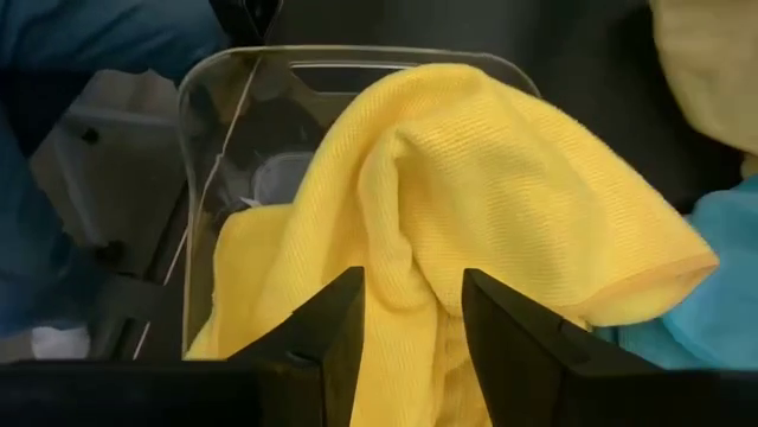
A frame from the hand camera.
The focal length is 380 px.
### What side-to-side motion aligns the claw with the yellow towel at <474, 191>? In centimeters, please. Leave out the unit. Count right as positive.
2.7

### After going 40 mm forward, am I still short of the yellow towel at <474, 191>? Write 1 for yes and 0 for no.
1

